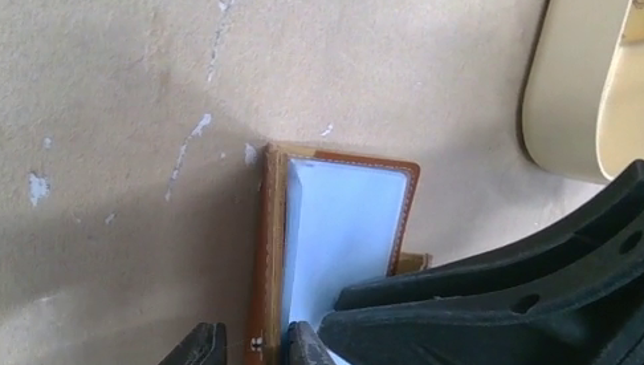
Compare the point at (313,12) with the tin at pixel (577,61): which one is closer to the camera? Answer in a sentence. That would be the point at (313,12).
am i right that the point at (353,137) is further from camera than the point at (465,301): Yes.
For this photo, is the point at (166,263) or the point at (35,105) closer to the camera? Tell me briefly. The point at (35,105), I think.
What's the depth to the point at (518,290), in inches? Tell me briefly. 7.0 in or so.
